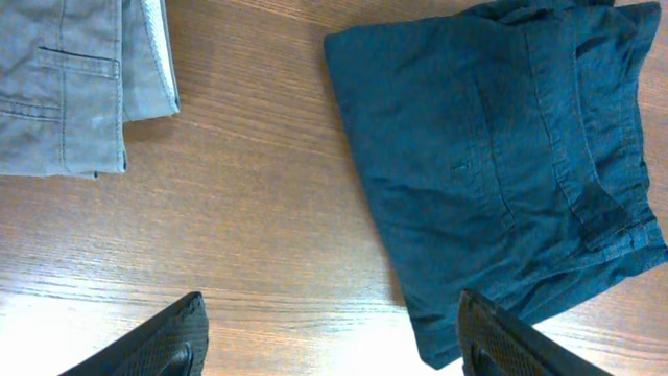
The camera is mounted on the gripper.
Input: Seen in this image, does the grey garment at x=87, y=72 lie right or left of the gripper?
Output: left
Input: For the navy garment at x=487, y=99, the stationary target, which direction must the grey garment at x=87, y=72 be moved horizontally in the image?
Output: right
